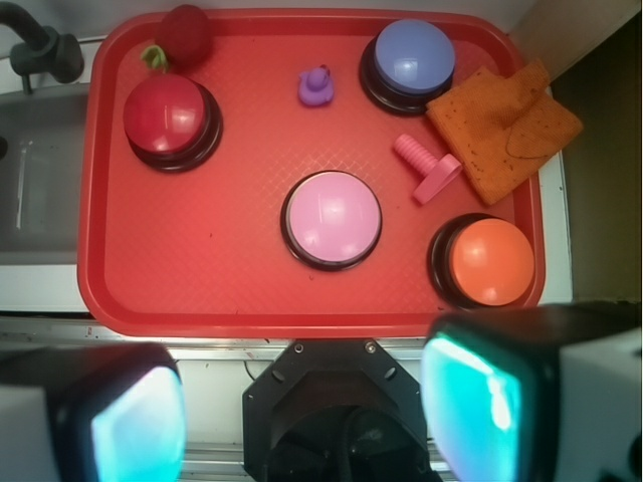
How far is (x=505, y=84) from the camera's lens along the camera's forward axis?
0.29m

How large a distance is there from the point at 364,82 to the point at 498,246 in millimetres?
194

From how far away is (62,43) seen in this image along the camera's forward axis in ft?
1.02

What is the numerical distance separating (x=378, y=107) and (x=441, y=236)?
139 millimetres

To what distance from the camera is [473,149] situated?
0.970 ft

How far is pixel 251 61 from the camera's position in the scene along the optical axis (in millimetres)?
323

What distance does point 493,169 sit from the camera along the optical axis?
0.966 ft

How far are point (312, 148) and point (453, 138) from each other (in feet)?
0.42

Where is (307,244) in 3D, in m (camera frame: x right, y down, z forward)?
(0.002, -0.001, 0.286)

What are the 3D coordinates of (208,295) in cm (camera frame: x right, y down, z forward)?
(-9.1, 4.7, 30.9)

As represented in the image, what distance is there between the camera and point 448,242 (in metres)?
0.29

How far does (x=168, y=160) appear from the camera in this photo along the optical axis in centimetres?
30.1

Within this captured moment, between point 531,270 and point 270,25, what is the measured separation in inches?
13.21

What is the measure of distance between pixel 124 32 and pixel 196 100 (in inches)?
5.07

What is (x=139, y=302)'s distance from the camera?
31.0cm

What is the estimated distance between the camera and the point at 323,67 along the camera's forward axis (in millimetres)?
299

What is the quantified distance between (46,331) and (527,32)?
1.859 ft

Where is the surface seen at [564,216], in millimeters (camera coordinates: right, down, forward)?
(261, -30, 318)
